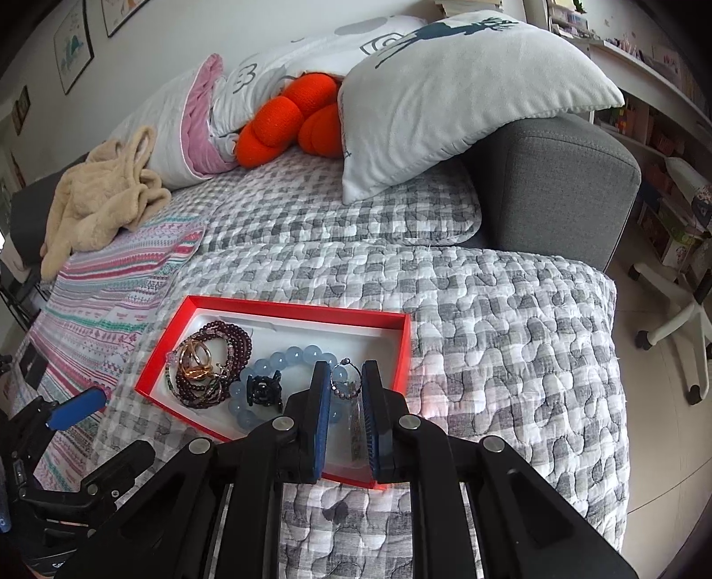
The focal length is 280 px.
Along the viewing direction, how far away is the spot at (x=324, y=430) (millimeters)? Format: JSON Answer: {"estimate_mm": 81}
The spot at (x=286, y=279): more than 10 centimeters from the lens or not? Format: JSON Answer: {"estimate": true}
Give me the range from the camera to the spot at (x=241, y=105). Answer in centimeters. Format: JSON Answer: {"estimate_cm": 63.1}
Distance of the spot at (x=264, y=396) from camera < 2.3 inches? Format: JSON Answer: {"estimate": false}
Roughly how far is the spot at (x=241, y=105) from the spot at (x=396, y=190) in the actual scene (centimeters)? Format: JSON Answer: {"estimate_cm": 61.1}
